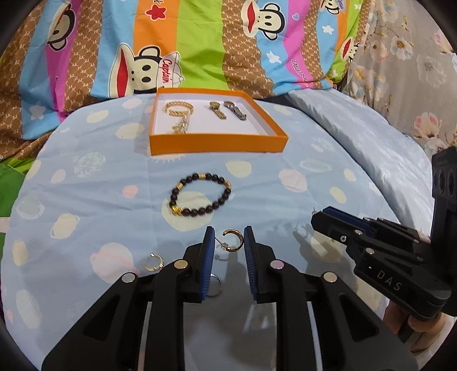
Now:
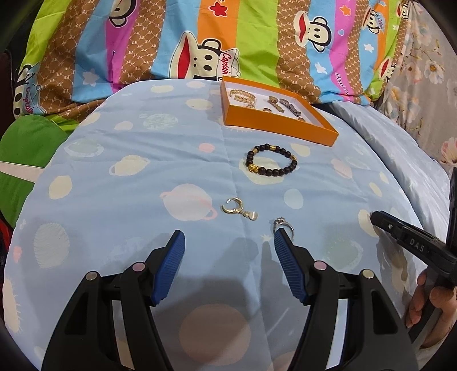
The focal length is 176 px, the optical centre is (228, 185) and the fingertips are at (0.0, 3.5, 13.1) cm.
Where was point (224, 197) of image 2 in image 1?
[145, 254]
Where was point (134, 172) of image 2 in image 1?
[68, 233]
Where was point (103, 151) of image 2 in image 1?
[43, 210]
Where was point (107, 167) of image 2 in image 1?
[48, 229]
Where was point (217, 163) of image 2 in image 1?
[139, 211]
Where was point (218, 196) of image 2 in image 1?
[139, 252]
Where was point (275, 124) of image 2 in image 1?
[208, 143]
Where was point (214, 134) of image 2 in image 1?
[139, 171]
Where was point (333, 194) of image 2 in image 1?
[278, 223]
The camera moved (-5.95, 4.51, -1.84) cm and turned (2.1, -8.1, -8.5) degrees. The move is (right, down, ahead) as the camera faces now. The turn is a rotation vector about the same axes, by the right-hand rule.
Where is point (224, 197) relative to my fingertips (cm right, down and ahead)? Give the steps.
Match in image 1: (145, 254)
Lens distortion: too large to triangulate
Depth by eye: about 16.3 cm
Right of the camera = (x - centre x) * depth / focal length = (224 - 228) * 16.3 / 176 = -0.4 cm
Down from the camera = (y - centre y) * depth / focal length = (197 - 185) * 16.3 / 176 = 1.1 cm
From the fingertips = (right, down, depth) - fingertips = (-0.4, 1.1, 16.3) - (0.0, 3.5, 13.1) = (-0.4, -2.4, 3.2) cm
Would closing now pinch that exact spot? no
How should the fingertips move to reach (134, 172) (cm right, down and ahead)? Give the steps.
Match in image 1: (68, 233)
Lens distortion: too large to triangulate
Depth by eye: about 16.1 cm
Right of the camera: about -9.5 cm
Down from the camera: about -1.3 cm
From the fingertips = (right, down, depth) - fingertips = (-9.5, -1.3, 16.1) - (0.0, 3.5, 13.1) = (-9.5, -4.8, 3.0) cm
Would closing now pinch that exact spot? no
